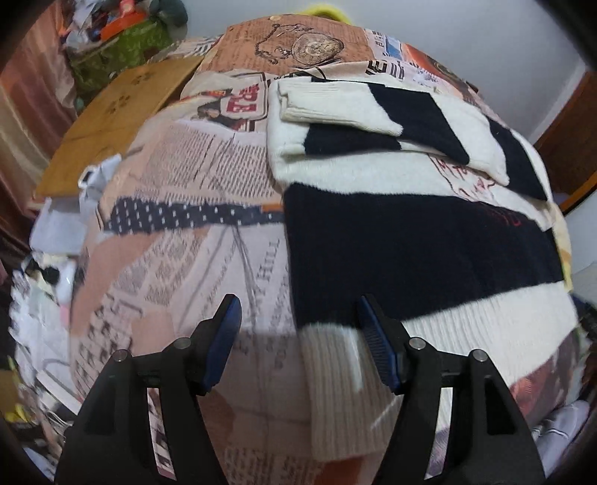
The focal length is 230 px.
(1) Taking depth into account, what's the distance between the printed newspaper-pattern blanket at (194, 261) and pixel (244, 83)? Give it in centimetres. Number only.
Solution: 36.1
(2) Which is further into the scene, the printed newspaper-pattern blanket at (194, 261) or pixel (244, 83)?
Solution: pixel (244, 83)
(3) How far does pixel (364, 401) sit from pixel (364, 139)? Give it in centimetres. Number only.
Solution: 20.6
